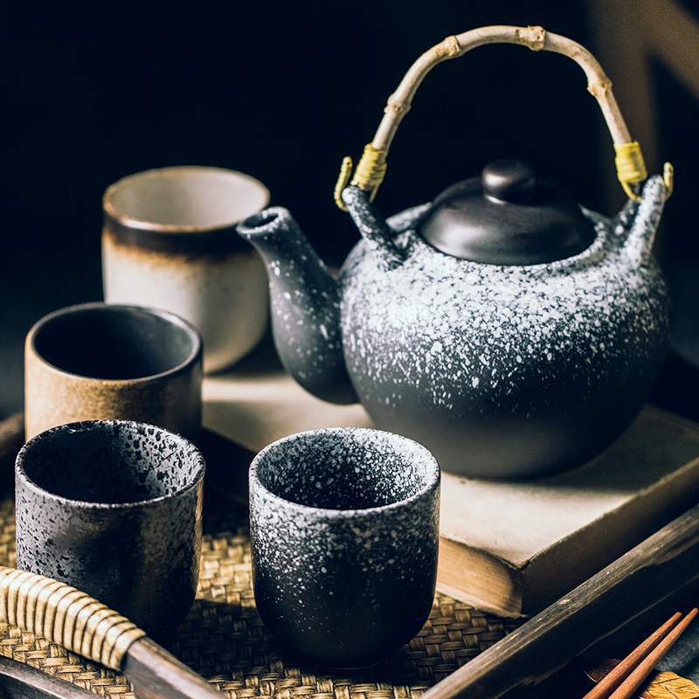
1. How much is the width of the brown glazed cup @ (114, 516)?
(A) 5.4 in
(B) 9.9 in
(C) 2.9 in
C
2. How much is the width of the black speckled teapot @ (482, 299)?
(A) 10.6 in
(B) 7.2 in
B
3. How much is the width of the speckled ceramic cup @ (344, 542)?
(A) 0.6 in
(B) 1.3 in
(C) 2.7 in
C
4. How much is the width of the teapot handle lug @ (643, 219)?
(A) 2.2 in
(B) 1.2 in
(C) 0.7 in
C
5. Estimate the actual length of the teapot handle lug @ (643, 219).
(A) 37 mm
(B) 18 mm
A
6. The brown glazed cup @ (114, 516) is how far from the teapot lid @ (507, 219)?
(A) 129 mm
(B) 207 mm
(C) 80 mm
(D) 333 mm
B
